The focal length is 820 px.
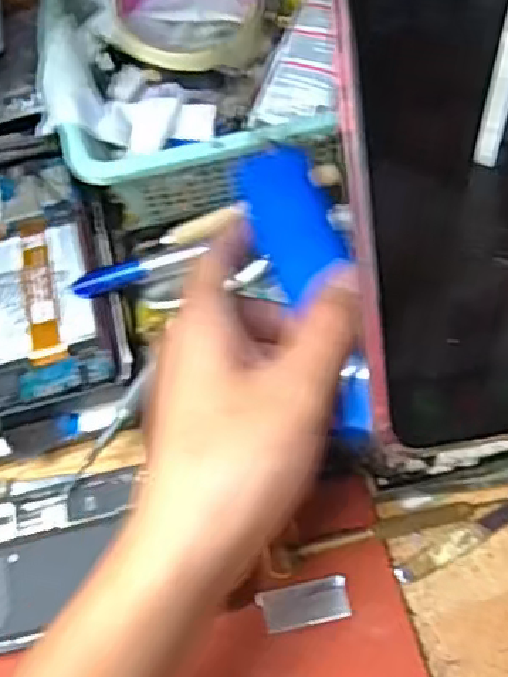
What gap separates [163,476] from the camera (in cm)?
28.1

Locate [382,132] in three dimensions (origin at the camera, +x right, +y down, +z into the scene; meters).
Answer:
(0.038, -0.060, 0.242)

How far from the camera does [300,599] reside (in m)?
0.365

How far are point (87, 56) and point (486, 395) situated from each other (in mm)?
346

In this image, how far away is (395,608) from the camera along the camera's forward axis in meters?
0.361

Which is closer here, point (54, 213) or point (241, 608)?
point (241, 608)

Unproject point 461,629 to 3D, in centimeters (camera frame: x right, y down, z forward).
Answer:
(9.2, 12.9, 35.4)

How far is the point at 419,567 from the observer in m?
0.368

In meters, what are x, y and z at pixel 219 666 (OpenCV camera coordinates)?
(-0.015, 0.143, 0.352)

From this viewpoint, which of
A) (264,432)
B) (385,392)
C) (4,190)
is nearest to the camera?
(385,392)

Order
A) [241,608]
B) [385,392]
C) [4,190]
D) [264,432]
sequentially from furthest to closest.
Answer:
[4,190], [241,608], [264,432], [385,392]

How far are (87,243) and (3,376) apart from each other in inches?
3.53

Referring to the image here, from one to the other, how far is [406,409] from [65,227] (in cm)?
28.5

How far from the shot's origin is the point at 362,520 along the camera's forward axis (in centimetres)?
38.3

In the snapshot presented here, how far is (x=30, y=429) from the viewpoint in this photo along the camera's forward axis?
43.2cm

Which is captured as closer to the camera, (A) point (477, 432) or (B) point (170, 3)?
(A) point (477, 432)

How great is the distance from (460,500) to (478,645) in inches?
2.61

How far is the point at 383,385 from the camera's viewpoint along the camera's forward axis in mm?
244

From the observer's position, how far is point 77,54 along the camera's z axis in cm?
48.7

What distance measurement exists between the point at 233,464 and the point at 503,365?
0.308 ft

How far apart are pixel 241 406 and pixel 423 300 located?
2.96 inches

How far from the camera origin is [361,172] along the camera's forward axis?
24.1 centimetres
